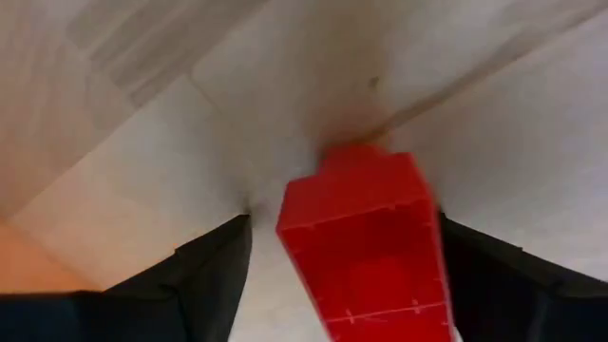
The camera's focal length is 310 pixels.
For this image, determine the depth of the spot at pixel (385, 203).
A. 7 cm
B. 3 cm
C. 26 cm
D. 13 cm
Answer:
A.
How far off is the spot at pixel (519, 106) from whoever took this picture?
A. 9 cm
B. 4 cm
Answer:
A.
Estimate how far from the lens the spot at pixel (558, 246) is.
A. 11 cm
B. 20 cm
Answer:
A.
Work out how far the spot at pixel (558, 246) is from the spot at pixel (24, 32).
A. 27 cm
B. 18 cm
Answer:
B.
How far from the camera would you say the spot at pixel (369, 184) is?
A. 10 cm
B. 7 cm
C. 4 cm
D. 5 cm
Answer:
B.
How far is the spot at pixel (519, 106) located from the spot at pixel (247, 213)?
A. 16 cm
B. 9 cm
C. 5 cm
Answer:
B.
